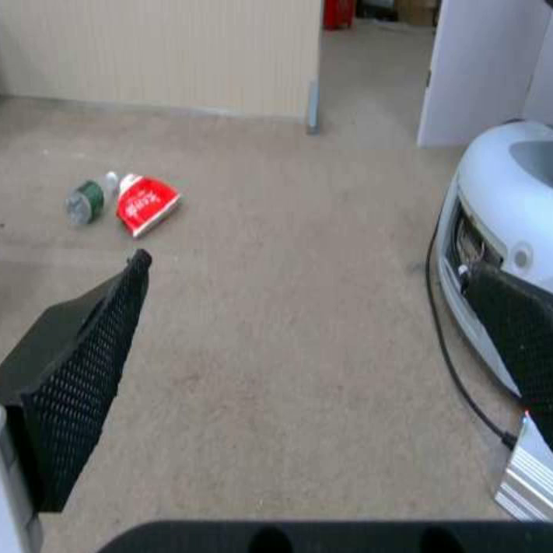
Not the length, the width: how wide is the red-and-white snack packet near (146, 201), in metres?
0.133 m.
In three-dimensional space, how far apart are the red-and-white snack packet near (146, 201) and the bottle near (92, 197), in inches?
4.6 in.
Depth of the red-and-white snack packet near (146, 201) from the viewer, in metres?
0.887 m.
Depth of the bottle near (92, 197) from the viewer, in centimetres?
86.3 cm.
